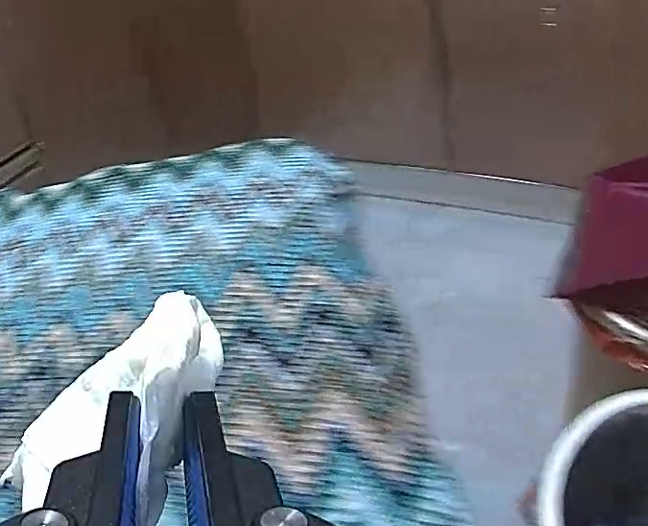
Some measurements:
* **point 45,28 distance from viewpoint (m):** 0.788
* **point 261,11 z distance from camera (m):** 1.196
* **distance from camera to point 224,339 (m):** 0.332
* **camera-to-point 583,430 distance (m):** 0.486
* **camera-nearest of point 519,80 and point 56,376:** point 56,376
* **estimated depth of point 607,275 (m):** 0.577
